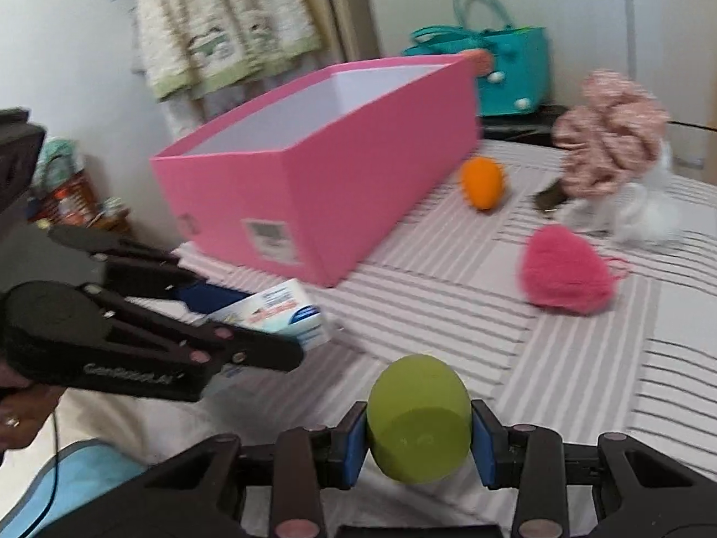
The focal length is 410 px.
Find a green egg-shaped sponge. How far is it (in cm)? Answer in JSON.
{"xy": [417, 425], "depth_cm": 12.2}
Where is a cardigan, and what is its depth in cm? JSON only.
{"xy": [218, 18], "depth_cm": 83.9}
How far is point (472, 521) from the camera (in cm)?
16.3
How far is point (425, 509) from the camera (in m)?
0.17
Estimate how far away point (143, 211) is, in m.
1.43
